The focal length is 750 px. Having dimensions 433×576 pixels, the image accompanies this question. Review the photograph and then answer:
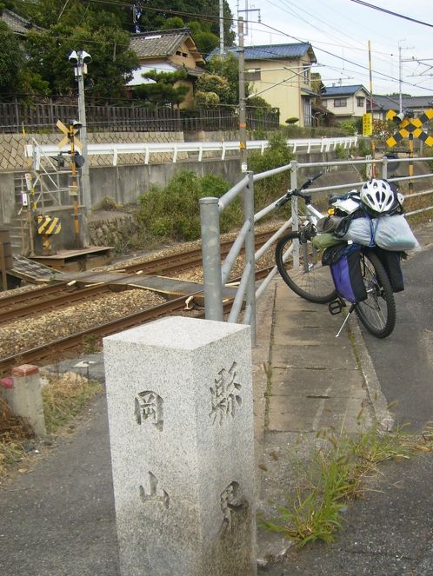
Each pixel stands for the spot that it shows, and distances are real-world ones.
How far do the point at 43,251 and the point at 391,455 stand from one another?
14316mm

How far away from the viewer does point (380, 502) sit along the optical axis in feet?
11.1

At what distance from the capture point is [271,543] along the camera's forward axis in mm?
3063

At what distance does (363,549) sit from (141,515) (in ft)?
3.36

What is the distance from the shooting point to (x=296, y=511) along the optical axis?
3158mm

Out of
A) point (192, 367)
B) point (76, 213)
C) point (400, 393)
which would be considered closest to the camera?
point (192, 367)

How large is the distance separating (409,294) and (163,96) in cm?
3146

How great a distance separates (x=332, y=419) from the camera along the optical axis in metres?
4.33

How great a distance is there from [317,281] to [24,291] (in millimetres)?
6870

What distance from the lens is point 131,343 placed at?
2416 mm

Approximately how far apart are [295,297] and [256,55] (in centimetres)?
4931

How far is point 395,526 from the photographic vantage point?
3183mm

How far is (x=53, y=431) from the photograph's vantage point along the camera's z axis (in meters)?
4.68

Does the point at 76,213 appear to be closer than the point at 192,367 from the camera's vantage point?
No

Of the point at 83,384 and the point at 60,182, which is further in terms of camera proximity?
the point at 60,182

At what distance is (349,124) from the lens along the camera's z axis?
5694 cm

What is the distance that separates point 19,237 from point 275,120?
3160cm

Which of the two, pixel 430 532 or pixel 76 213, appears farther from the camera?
pixel 76 213

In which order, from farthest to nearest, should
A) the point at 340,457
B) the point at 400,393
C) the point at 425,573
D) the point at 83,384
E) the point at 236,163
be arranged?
the point at 236,163
the point at 83,384
the point at 400,393
the point at 340,457
the point at 425,573

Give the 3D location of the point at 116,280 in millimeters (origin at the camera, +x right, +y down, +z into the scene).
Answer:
(-1710, -133, 12966)

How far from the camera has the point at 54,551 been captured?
10.4ft

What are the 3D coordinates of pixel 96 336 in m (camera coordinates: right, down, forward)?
(-1.42, 0.58, 8.98)

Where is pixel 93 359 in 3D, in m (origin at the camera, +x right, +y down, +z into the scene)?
(-1.17, 0.68, 7.14)
